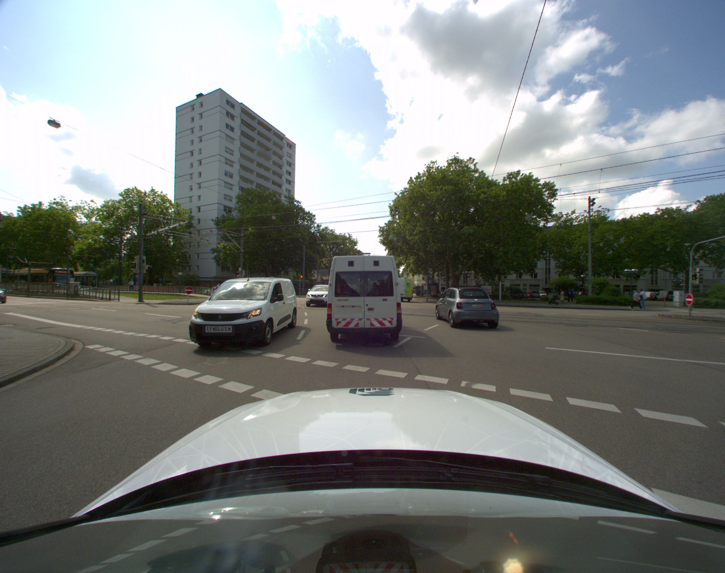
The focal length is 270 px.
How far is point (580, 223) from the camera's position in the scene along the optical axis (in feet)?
183

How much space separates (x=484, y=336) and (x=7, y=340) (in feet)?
43.2

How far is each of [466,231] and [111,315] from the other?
101 ft

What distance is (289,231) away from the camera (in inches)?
1999

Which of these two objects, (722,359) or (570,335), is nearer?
(722,359)

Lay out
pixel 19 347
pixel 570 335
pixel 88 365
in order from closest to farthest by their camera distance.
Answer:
pixel 88 365 → pixel 19 347 → pixel 570 335

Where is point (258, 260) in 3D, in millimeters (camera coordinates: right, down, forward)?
(-20071, -4438, 49942)

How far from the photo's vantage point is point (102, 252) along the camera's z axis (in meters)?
52.7

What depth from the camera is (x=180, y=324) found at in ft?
36.4

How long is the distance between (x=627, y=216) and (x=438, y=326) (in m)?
61.9

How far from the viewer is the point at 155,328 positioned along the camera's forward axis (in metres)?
9.95

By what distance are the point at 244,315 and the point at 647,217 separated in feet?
232

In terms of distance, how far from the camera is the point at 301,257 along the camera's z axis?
5167cm

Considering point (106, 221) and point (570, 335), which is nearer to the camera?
point (570, 335)

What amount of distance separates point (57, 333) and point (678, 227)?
72972 mm

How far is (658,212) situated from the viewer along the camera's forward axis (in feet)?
165

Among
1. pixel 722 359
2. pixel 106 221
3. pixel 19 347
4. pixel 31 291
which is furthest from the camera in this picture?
pixel 106 221

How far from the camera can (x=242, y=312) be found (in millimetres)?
6715

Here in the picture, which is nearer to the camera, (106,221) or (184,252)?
(106,221)

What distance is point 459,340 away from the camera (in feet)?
25.0

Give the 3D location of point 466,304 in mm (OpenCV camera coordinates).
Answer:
(3477, 689, 9571)

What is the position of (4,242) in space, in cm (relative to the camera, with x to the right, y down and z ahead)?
(-7784, -887, 5808)

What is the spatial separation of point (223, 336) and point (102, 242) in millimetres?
67495
